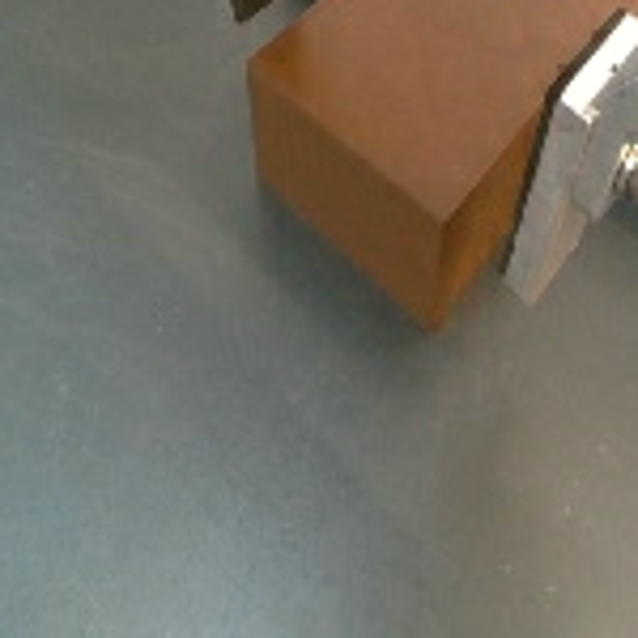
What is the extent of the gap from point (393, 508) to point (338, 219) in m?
0.054

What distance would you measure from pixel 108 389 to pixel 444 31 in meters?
0.103

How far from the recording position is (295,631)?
0.130m

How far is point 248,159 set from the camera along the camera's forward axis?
18.6 cm

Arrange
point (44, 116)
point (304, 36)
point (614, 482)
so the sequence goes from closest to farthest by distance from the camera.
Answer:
1. point (614, 482)
2. point (304, 36)
3. point (44, 116)

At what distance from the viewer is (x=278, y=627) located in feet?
0.427

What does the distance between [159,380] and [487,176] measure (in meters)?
0.081

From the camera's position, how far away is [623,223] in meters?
0.173

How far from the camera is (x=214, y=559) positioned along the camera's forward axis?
136 mm

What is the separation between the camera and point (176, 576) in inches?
5.31

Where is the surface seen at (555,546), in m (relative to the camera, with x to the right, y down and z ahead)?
(0.048, 0.034, 0.136)

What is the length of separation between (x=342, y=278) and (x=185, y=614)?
69mm

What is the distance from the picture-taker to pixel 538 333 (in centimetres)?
15.8

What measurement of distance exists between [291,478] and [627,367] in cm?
8.0

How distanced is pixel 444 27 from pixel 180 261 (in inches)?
3.16

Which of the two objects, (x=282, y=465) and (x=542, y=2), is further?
(x=542, y=2)

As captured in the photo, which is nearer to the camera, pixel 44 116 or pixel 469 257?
pixel 469 257

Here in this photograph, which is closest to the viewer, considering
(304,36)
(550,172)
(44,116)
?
(550,172)

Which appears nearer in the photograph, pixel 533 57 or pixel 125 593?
pixel 125 593

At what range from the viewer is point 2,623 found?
13.2cm

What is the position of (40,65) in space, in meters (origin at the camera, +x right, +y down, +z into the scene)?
(-0.088, -0.060, 0.207)

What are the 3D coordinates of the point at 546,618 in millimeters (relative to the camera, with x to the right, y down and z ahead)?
(43, 43, 129)

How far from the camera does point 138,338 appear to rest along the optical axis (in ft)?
0.525
